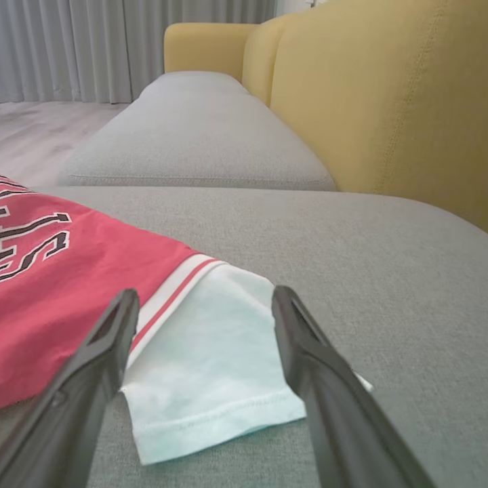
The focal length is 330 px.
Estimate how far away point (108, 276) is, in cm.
21.5
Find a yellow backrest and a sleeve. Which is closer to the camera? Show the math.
Yellow backrest: at (416, 95), depth: about 50.2 cm
Sleeve: at (207, 367), depth: about 19.0 cm
Depths: 19.0 < 50.2
Answer: sleeve
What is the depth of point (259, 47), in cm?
173.9
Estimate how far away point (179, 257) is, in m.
0.221
